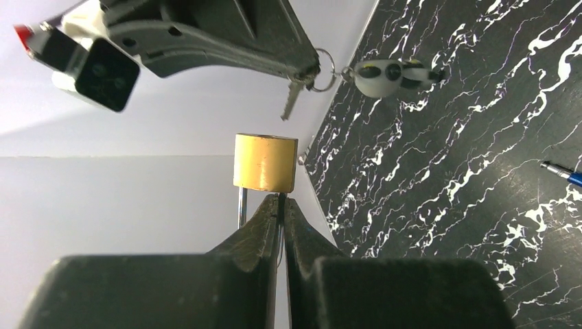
Estimate depth: the point at (276,223). Report lengths in cm.
about 11.1 centimeters
Estimate depth: the point at (77,145). Report lengths in cm.
about 77.5 centimeters
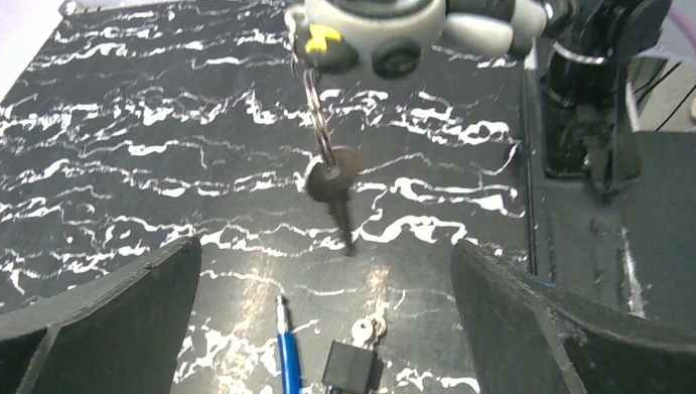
Estimate depth: the point at (108,192). Report lengths in cm.
about 47.0 centimeters
Estimate depth: the point at (579,342). Report lengths in cm.
about 7.4 centimeters
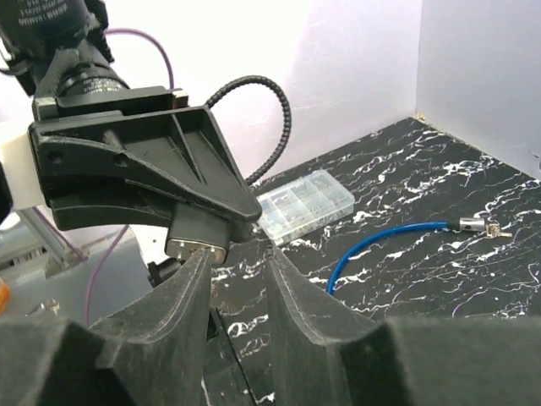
Estimate depth: the point at (439,88). Report lengths in cm.
about 97.1 centimeters
Estimate depth: the point at (492,84). Report lengths in cm.
about 82.7 centimeters
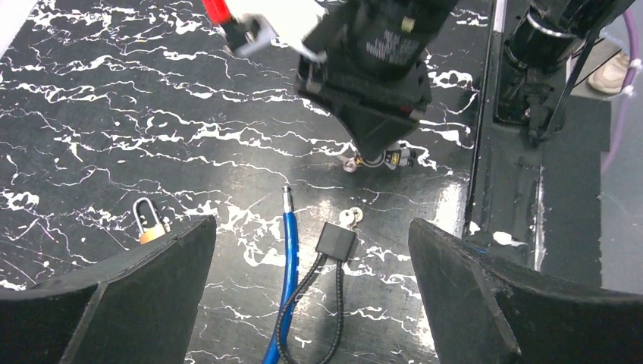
Estimate depth: the point at (255,347). Report lengths in cm.
about 31.7 centimeters
Estimate depth: the point at (393,253). Report lengths in cm.
about 33.2 centimeters
